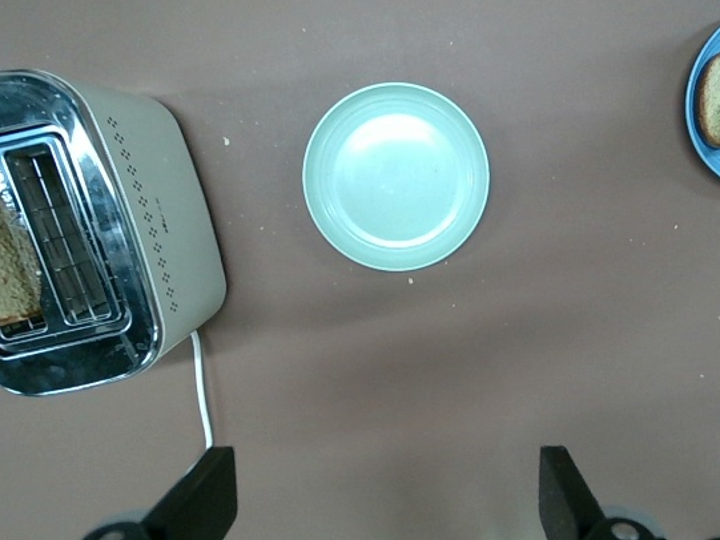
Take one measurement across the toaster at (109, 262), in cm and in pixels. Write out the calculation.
True size ≈ 24.4 cm
Endpoints: (109, 89), (109, 381)
Size in the image = 381 − 89 = 292 px
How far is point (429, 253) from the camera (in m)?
0.576
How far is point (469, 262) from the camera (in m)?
0.596
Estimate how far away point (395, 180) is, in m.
0.566
